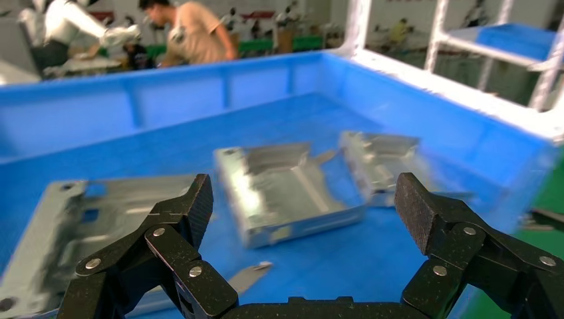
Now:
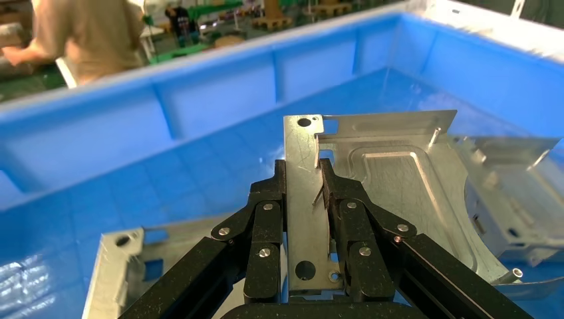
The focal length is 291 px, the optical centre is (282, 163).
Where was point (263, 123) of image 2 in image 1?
[212, 125]
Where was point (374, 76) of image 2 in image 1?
[304, 98]
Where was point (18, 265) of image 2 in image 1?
out of view
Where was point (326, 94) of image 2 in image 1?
[266, 108]
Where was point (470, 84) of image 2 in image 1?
[371, 104]
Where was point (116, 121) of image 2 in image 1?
[91, 109]
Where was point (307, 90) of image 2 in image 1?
[250, 103]
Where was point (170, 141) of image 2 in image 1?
[134, 132]
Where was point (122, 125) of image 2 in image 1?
[96, 112]
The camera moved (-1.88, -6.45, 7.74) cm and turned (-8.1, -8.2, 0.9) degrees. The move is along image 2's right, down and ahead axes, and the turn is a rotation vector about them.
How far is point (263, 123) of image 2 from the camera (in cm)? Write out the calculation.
In image 1: (212, 125)
Lens distortion: small
With the camera's turn undone = (212, 125) rotated by (8.1, 8.2, -0.9) degrees = (253, 84)
Disparity in y = 84 − 123 = -39 px
Pixels from centre = 84 − 163 = -79 px
Depth = (focal length × move down − pixels from centre × move ahead) / disparity = (291 × (-6.45) − (-79) × 7.74) / (-39) = (-1876.95 − (-611.46)) / (-39) = -1265.49 / (-39) = 32.4 cm
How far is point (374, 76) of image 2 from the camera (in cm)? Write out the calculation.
In image 1: (304, 98)
Lens distortion: small
With the camera's turn undone = (304, 98) rotated by (8.1, 8.2, -0.9) degrees = (347, 50)
Disparity in x = 347 − 374 = -27 px
Pixels from centre = 347 − 282 = 65 px
Depth = (focal length × move right − pixels from centre × move ahead) / disparity = (291 × (-1.88) − 65 × 7.74) / (-27) = (-547.08 − 503.1) / (-27) = -1050.18 / (-27) = 38.9 cm
